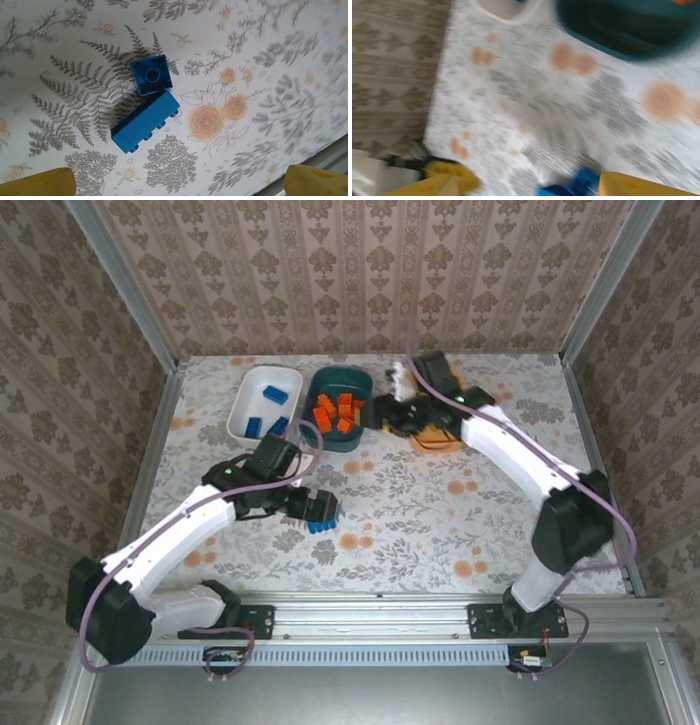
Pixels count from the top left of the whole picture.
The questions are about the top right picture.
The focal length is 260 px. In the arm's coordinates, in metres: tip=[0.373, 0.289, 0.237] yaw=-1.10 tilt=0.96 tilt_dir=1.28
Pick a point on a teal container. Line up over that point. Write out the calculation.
Teal container: at (623, 26)
Going straight down, the gripper lands at: (694, 147)
Gap right in the picture ≈ -0.056 m
Gap up in the picture ≈ 0.135 m
Picture right, in the arm's axes = (cos(yaw), sin(yaw)) = (cos(-1.10), sin(-1.10)) = (0.454, -0.891)
Picture up, in the arm's axes = (-sin(yaw), cos(yaw)) = (0.891, 0.454)
Move = gap right · picture right + gap up · picture up = -0.056 · (0.454, -0.891) + 0.135 · (0.891, 0.454) = (0.095, 0.111) m
Target = tip + move = (0.373, 0.289) + (0.095, 0.111) = (0.468, 0.400) m
Length of the move = √(0.095² + 0.111²) = 0.146 m
Already lined up (within 0.02 m)? 0.146 ≥ 0.02, so no
